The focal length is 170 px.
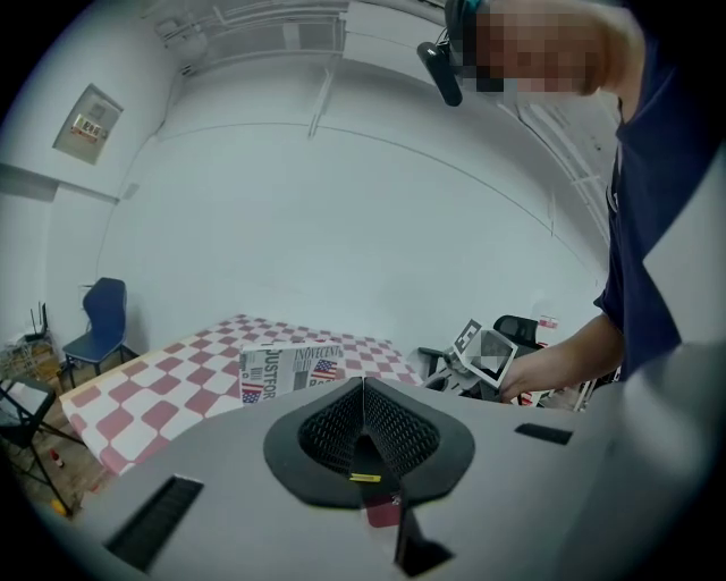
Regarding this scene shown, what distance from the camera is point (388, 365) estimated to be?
74.7 centimetres

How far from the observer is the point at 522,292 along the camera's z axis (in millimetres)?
1286

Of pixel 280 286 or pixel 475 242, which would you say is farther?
pixel 475 242

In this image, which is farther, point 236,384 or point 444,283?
point 444,283

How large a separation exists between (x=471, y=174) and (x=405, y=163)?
23.11 inches

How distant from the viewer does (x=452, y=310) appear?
1173 mm

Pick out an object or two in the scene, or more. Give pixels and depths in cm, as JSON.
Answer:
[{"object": "newspaper-print box", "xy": [288, 372], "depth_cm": 37.0}]

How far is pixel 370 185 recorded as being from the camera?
1.013m

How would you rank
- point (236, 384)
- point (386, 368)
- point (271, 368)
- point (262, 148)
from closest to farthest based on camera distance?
1. point (271, 368)
2. point (236, 384)
3. point (386, 368)
4. point (262, 148)

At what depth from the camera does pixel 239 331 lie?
0.742m

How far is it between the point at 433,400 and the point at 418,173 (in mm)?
1368

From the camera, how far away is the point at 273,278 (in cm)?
99.6

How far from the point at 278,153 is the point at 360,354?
1.376 metres

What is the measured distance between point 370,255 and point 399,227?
27.5 centimetres

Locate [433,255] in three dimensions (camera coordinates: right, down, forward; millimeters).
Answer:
(491, -245, 1114)

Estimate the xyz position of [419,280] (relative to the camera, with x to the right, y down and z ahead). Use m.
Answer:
(0.381, -0.071, 1.116)

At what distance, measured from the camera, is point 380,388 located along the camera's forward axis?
0.085 metres

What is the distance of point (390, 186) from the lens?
3.381 feet
